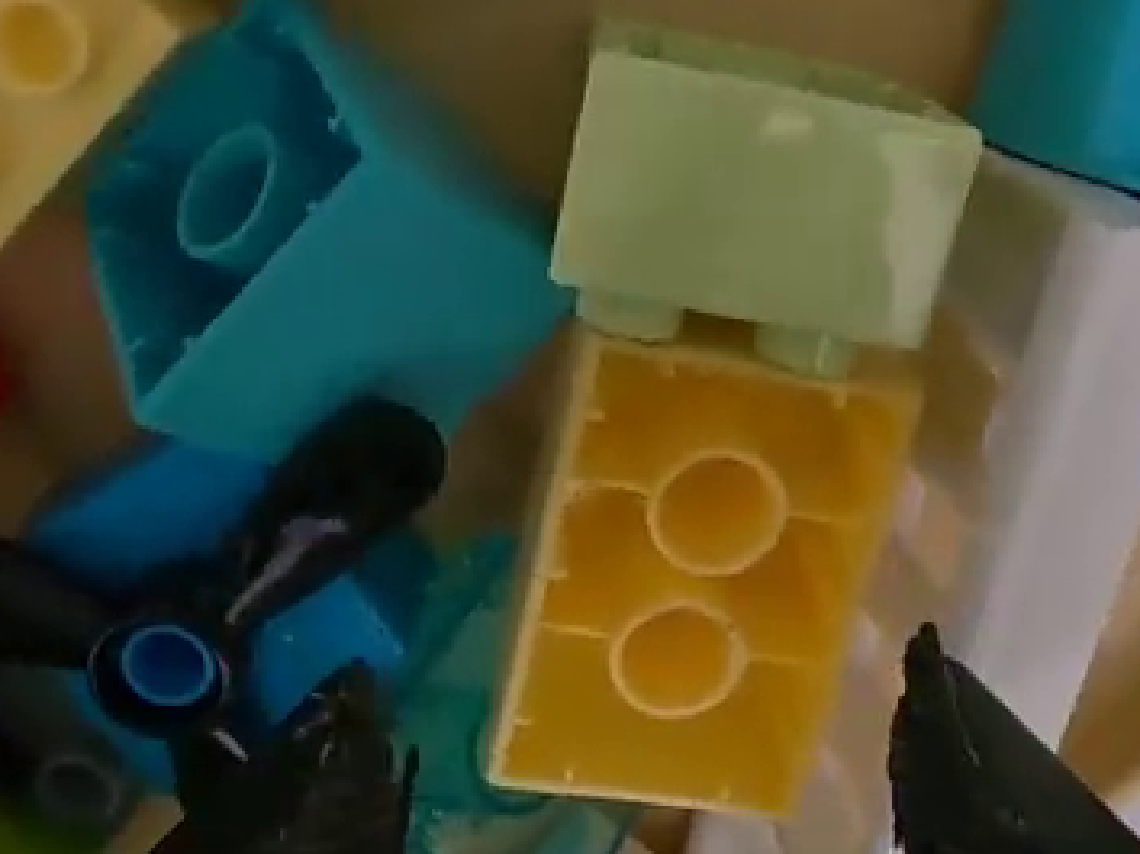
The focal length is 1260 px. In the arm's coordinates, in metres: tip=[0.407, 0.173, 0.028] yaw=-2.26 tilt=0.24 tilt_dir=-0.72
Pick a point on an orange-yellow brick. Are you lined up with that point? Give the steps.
Orange-yellow brick: pixel (677, 675)
Going straight down, the gripper lands at: (621, 619)
Error right in the image ~ 0.005 m
Error up in the image ~ -0.006 m
Image right, in the arm's axes = (cos(yaw), sin(yaw)) = (cos(-2.26), sin(-2.26)) = (-0.636, -0.772)
Image up, in the arm's axes = (-sin(yaw), cos(yaw)) = (0.772, -0.636)
Move = error right * image right + error up * image up = 0.005 * (-0.636, -0.772) + (-0.006) * (0.772, -0.636) = (-0.008, 0.000) m
Goal = tip + move = (0.407, 0.173) + (-0.008, 0.000) = (0.399, 0.173) m
Distance to move = sqrt((-0.008)**2 + 0.000**2) = 0.008 m
Lined up (within 0.02 m)? 0.008 < 0.02, so yes
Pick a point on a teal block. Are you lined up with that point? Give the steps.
Teal block: pixel (301, 220)
Going straight down, the gripper lands at: (621, 619)
Error right in the image ~ -0.027 m
Error up in the image ~ 0.036 m
Image right, in the arm's axes = (cos(yaw), sin(yaw)) = (cos(-2.26), sin(-2.26)) = (-0.636, -0.772)
Image up, in the arm's axes = (-sin(yaw), cos(yaw)) = (0.772, -0.636)
Move = error right * image right + error up * image up = -0.027 * (-0.636, -0.772) + 0.036 * (0.772, -0.636) = (0.045, -0.002) m
Goal = tip + move = (0.407, 0.173) + (0.045, -0.002) = (0.452, 0.171) m
Distance to move = sqrt(0.045**2 + (-0.002)**2) = 0.045 m
Lined up (within 0.02 m)? 0.045 >= 0.02, so no
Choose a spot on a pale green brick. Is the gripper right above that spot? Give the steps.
Pale green brick: pixel (768, 188)
Going straight down, the gripper lands at: (621, 619)
Error right in the image ~ 0.012 m
Error up in the image ~ 0.039 m
Image right, in the arm's axes = (cos(yaw), sin(yaw)) = (cos(-2.26), sin(-2.26)) = (-0.636, -0.772)
Image up, in the arm's axes = (-sin(yaw), cos(yaw)) = (0.772, -0.636)
Move = error right * image right + error up * image up = 0.012 * (-0.636, -0.772) + 0.039 * (0.772, -0.636) = (0.022, -0.034) m
Goal = tip + move = (0.407, 0.173) + (0.022, -0.034) = (0.429, 0.139) m
Distance to move = sqrt(0.022**2 + (-0.034)**2) = 0.040 m
Lined up (within 0.02 m)? 0.040 >= 0.02, so no
